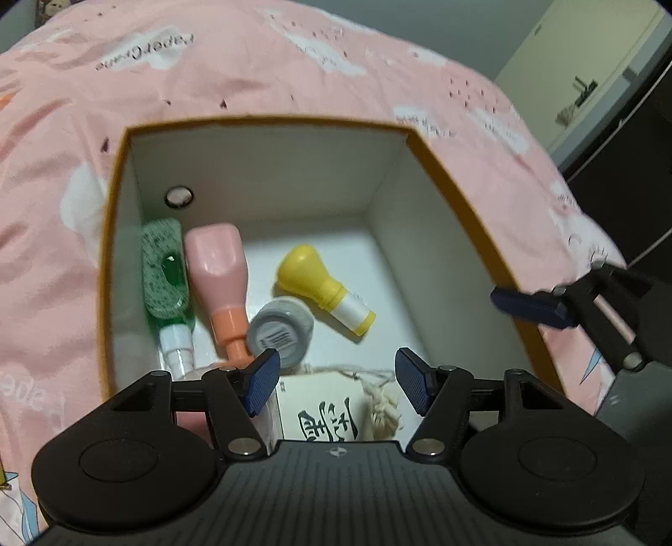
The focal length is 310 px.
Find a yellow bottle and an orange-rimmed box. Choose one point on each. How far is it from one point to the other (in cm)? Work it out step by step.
Yellow bottle: pixel (319, 286), depth ~ 23.0 cm
Orange-rimmed box: pixel (462, 219), depth ~ 20.3 cm
Difference in the image plane ~ 11.0 cm
Depth difference = 23.0 - 20.3 = 2.7 cm
Straight-line distance = sqrt(difference in the image plane**2 + depth difference**2) = sqrt(11.0**2 + 2.7**2) = 11.3 cm
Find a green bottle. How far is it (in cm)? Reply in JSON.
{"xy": [166, 273], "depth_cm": 18.6}
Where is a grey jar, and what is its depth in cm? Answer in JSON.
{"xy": [279, 332], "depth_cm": 19.9}
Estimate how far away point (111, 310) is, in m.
0.11
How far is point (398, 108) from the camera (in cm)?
53.9
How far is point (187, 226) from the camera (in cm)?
23.9
